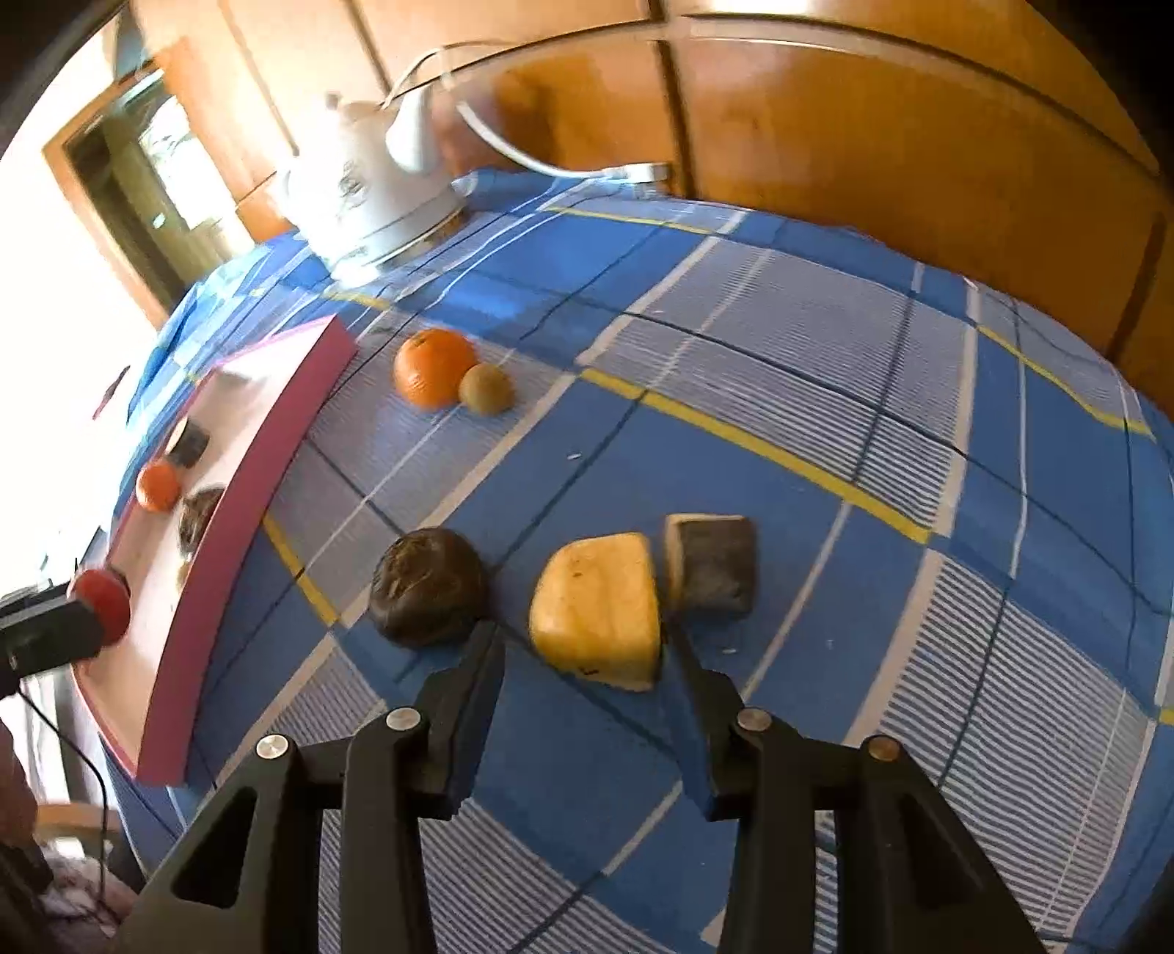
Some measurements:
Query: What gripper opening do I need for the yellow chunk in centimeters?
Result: 3.5 cm.
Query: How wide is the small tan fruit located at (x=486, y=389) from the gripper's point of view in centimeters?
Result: 2.4 cm.
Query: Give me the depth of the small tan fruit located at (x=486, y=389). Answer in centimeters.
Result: 19.1 cm.
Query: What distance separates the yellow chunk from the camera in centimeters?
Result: 11.6 cm.
